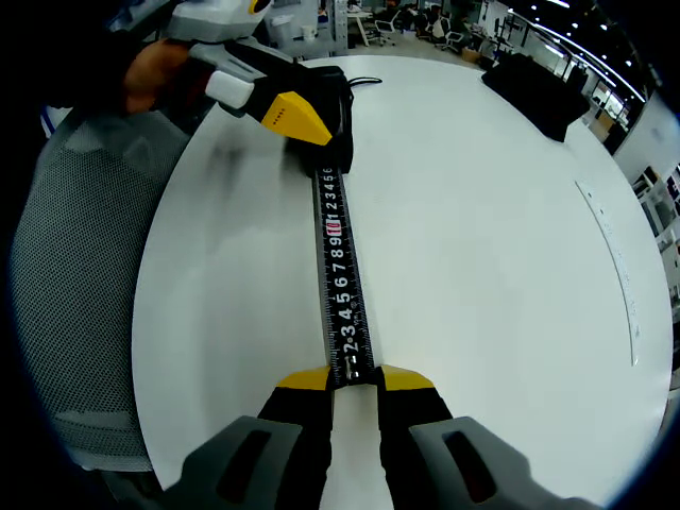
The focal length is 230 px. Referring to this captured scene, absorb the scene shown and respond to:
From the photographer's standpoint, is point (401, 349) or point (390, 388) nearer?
point (390, 388)

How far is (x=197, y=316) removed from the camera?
0.141 m

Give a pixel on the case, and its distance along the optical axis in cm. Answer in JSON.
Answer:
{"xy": [324, 106], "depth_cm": 13.8}

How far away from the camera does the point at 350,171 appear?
189 mm

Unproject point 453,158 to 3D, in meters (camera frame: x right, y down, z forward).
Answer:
(0.106, -0.105, 0.196)

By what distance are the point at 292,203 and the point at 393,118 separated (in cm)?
16.6

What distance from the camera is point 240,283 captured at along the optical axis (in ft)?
0.495

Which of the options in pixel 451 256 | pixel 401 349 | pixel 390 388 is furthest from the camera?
pixel 451 256

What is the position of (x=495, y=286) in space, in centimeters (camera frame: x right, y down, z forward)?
(10.9, 1.9, 14.2)

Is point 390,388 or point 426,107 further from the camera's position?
point 426,107

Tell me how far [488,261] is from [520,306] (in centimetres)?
4.5

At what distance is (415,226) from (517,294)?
99 mm

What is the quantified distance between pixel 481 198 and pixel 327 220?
0.141 m

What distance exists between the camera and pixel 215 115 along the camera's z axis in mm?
275

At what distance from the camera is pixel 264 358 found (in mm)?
129

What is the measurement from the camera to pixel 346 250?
0.141 metres

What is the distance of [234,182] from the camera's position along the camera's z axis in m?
0.194

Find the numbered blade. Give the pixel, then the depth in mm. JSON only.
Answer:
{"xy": [340, 276], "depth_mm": 135}

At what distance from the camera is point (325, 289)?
0.131 metres
